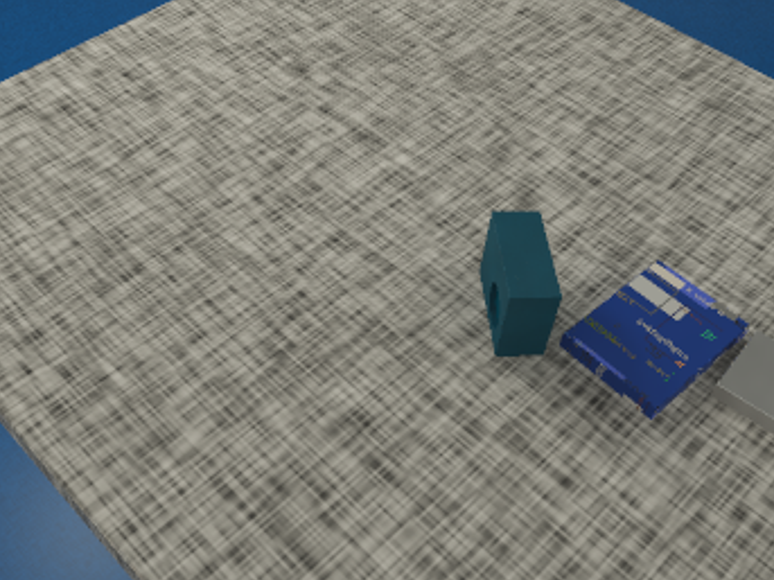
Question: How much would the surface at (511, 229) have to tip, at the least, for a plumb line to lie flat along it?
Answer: About 90 degrees.

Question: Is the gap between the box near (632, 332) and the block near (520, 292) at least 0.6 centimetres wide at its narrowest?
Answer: Yes.

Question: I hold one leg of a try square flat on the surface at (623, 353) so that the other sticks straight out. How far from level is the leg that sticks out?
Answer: About 90 degrees.

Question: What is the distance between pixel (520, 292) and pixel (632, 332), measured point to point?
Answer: About 10.5 centimetres.

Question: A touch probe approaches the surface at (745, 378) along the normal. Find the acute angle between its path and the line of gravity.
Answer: About 0 degrees.

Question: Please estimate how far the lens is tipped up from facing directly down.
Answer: About 40 degrees.

